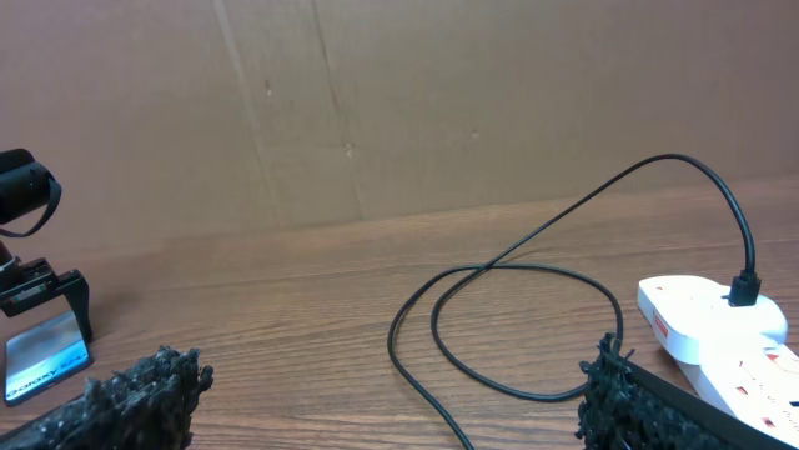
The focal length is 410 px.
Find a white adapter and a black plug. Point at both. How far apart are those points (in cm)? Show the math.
White adapter: at (722, 339), depth ≈ 26.0 cm
Black plug: at (744, 289), depth ≈ 26.2 cm
Gap across the image ≈ 3.6 cm
Depth gap = 26.2 − 26.0 = 0.2 cm
Total distance = √(gap across the image² + depth gap²) = √(3.6² + 0.2²) = 3.6 cm
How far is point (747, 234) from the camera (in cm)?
26.4
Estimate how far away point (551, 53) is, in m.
0.529
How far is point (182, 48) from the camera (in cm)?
59.5
